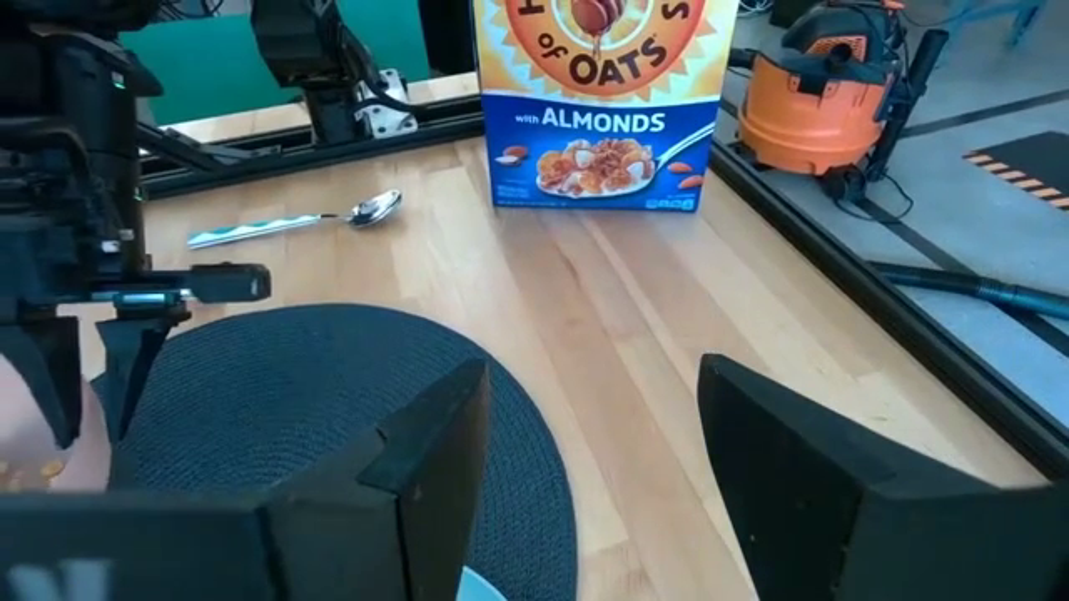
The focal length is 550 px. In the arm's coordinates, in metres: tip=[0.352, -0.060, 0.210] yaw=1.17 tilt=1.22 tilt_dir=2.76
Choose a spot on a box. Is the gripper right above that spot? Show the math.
Box: at (598, 67)
Going straight down, the gripper lands: below the image
Error right in the image ≈ 0.037 m
Error up in the image ≈ 0.360 m
Image right, in the arm's axes = (cos(yaw), sin(yaw)) = (cos(1.17), sin(1.17)) = (0.390, 0.921)
Image up, in the arm's axes = (-sin(yaw), cos(yaw)) = (-0.921, 0.390)
Move = error right * image right + error up * image up = 0.037 * (0.390, 0.921) + 0.360 * (-0.921, 0.390) = (-0.317, 0.174) m
Goal = tip + move = (0.352, -0.060) + (-0.317, 0.174) = (0.035, 0.114) m
Distance to move = sqrt((-0.317)^2 + 0.174^2) = 0.362 m
Lined up (within 0.02 m)? 0.362 >= 0.02, so no
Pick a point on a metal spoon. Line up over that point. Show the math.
Metal spoon: at (379, 206)
Going straight down, the gripper lands: below the image
Error right in the image ≈ -0.168 m
Error up in the image ≈ 0.378 m
Image right, in the arm's axes = (cos(yaw), sin(yaw)) = (cos(1.17), sin(1.17)) = (0.390, 0.921)
Image up, in the arm's axes = (-sin(yaw), cos(yaw)) = (-0.921, 0.390)
Move = error right * image right + error up * image up = -0.168 * (0.390, 0.921) + 0.378 * (-0.921, 0.390) = (-0.414, -0.007) m
Goal = tip + move = (0.352, -0.060) + (-0.414, -0.007) = (-0.062, -0.067) m
Distance to move = sqrt((-0.414)^2 + (-0.007)^2) = 0.414 m
Lined up already (within 0.02 m)? 0.414 >= 0.02, so no
